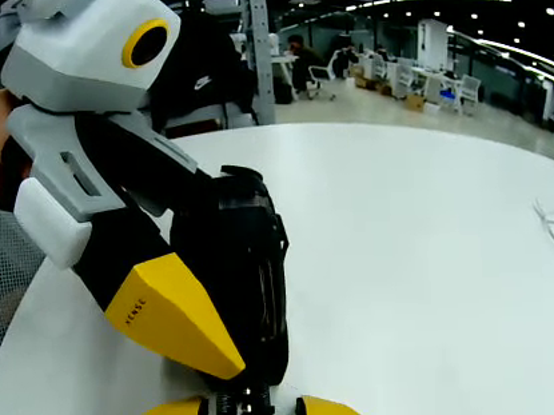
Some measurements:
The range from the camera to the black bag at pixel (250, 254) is 0.11 meters.
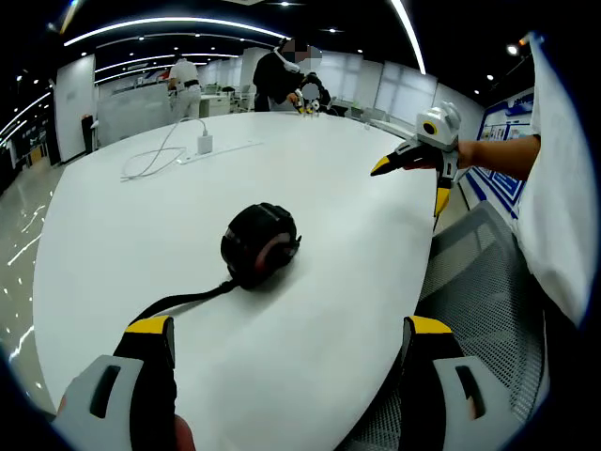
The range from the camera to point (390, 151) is 0.91 meters.
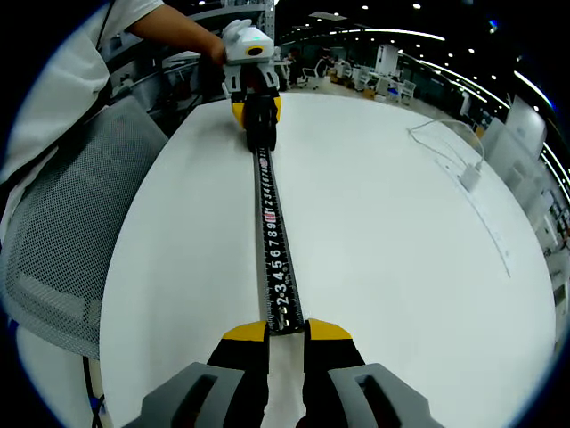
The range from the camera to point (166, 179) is 0.23 meters.
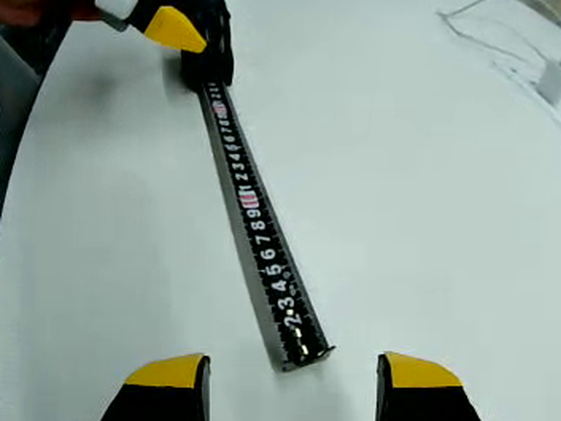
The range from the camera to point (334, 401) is 0.15 meters.
